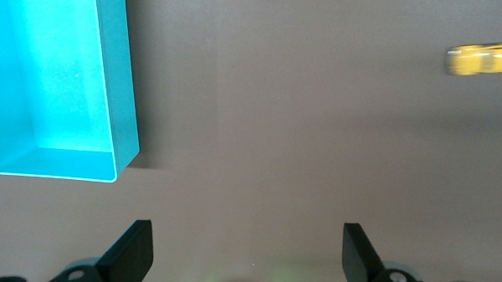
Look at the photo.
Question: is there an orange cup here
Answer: no

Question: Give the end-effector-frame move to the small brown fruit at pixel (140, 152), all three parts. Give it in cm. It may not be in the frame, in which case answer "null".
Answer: null

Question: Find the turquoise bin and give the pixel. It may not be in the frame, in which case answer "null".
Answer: (115, 82)

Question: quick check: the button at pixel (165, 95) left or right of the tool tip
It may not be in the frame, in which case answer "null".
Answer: null

